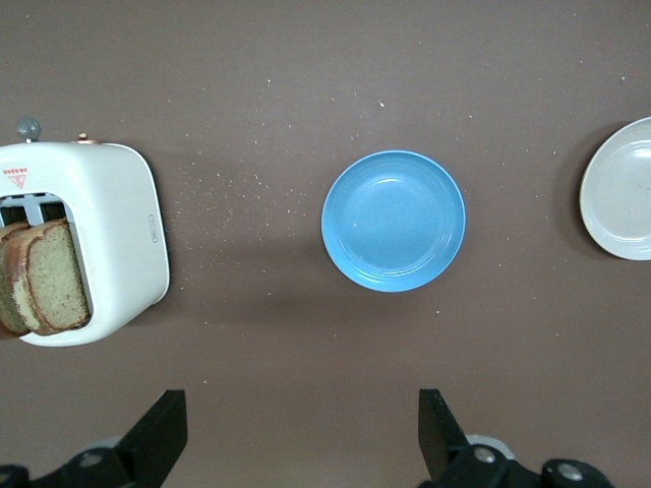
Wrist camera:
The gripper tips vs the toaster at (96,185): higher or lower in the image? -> lower
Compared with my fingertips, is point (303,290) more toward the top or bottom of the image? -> top
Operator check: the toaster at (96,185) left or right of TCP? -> left
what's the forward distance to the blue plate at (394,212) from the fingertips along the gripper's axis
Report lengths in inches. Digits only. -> 15.7
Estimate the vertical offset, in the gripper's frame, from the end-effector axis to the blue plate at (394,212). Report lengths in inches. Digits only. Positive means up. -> 3.1
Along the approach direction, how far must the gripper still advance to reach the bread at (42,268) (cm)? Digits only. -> 21.1
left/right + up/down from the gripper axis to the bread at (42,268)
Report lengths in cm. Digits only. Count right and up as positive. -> (-26.4, 2.4)
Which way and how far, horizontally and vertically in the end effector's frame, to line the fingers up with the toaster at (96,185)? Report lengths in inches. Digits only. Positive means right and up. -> (-9.4, 4.2)
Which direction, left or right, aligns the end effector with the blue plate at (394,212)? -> right
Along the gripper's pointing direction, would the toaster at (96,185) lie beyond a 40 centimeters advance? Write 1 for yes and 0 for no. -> 0
